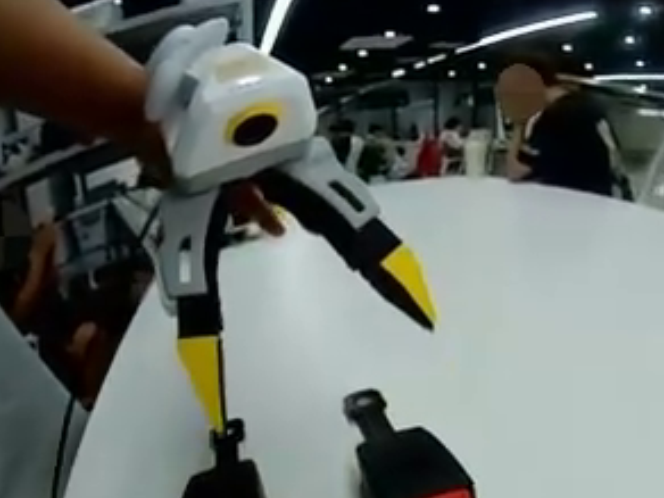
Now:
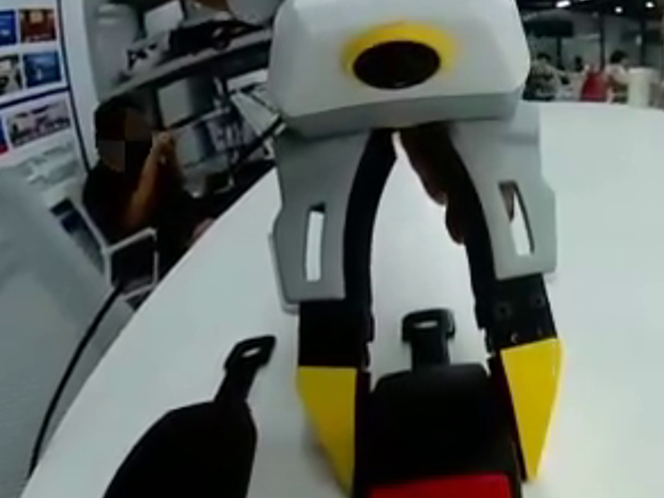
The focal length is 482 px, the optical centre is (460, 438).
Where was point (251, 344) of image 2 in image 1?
[228, 427]
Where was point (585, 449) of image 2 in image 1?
[486, 457]
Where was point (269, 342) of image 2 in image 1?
[239, 426]
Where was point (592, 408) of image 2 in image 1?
[483, 434]
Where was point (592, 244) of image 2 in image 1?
[458, 322]
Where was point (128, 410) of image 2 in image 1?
[131, 488]
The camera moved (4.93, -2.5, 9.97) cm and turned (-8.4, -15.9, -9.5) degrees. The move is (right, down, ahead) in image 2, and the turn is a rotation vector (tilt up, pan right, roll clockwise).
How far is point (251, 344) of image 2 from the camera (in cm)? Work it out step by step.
In image 1: (228, 427)
Lens distortion: too large to triangulate
Depth ~ 25.6 cm
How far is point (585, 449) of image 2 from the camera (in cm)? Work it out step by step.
In image 1: (486, 457)
Lens distortion: small
Without the rotation = (486, 457) rotated by (8.4, 15.9, 9.5) degrees = (628, 401)
Parallax in y = 401 - 449 = -48 px
Pixels from centre = 401 - 438 = -37 px
Depth = (focal length * move down - pixels from centre * move ahead) / parallax = (482 * (-2.5) - (-37) * 9.97) / (-48) = (-1205 - (-368.89)) / (-48) = -836.11 / (-48) = 17.4 cm
